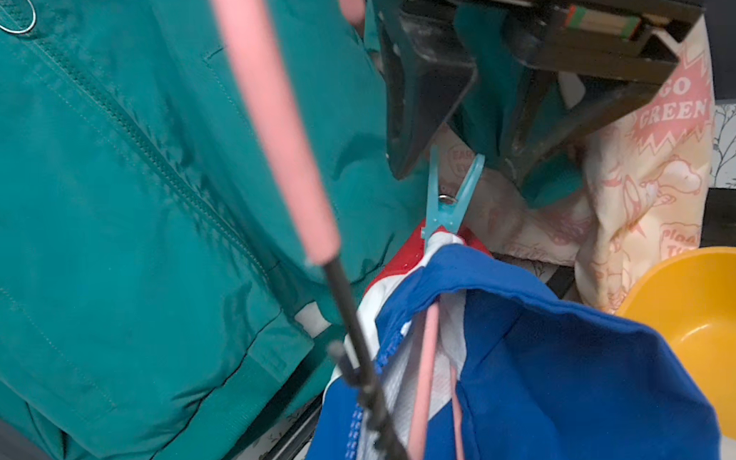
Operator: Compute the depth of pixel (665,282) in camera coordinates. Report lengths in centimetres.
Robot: 32.4
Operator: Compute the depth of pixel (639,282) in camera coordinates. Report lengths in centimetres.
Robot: 32.1
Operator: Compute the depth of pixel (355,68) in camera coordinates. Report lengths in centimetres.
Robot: 28.6
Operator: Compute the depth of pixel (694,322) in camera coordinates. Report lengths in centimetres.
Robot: 33.6
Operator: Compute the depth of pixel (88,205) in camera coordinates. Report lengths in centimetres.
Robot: 28.7
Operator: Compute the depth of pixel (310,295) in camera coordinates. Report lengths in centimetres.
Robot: 35.9
